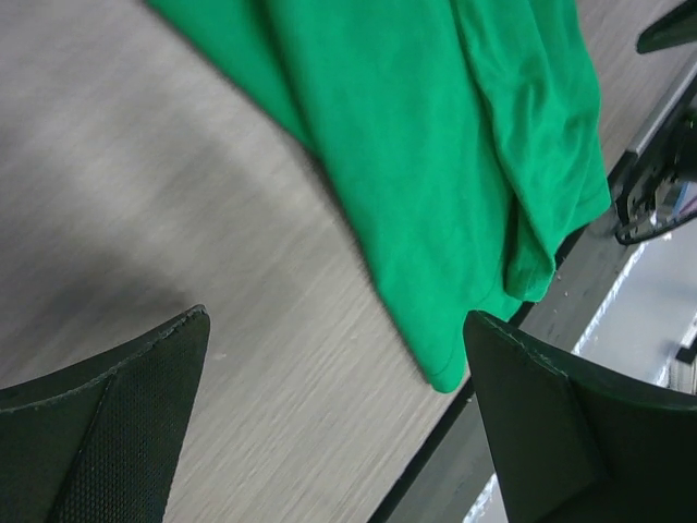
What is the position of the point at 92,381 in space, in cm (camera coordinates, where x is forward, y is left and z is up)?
(8.2, 5.0, -2.3)

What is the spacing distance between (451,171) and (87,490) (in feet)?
0.605

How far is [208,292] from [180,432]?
0.052 metres

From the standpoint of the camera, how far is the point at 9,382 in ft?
0.411

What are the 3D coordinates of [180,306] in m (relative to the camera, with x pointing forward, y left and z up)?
(0.152, 0.060, -0.015)

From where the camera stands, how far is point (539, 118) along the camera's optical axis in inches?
8.76

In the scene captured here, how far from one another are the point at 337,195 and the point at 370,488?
0.616 ft

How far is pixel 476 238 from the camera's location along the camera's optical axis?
23.5cm

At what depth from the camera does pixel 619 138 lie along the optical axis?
33.7cm

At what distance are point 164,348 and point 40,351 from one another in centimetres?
4.9

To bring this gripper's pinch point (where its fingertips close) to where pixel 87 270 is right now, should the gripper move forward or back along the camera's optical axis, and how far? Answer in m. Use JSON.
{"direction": "back", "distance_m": 0.020}

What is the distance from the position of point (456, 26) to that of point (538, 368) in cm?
15.4

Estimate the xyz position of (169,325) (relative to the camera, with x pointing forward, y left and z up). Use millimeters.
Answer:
(124, 52, -18)

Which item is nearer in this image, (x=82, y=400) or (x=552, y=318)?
(x=82, y=400)

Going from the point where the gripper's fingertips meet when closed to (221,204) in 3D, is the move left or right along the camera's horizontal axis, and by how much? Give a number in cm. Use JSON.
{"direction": "left", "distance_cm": 4.2}

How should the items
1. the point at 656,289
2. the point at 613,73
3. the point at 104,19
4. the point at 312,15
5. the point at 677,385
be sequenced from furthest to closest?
the point at 677,385, the point at 656,289, the point at 613,73, the point at 312,15, the point at 104,19

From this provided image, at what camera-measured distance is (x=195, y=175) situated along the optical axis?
0.141 meters

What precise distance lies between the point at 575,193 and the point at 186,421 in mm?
258

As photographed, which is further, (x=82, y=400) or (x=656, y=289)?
(x=656, y=289)

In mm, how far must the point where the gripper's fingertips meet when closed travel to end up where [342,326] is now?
57

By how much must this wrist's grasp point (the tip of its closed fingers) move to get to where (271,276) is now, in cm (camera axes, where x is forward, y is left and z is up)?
(2.3, 2.8, 1.3)

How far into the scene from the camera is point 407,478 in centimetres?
29.2

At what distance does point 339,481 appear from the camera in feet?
0.789

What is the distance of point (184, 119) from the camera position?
0.134m

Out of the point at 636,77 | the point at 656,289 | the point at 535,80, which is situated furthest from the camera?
the point at 656,289

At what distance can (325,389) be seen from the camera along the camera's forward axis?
211 mm

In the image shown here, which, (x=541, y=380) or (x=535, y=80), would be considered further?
(x=535, y=80)
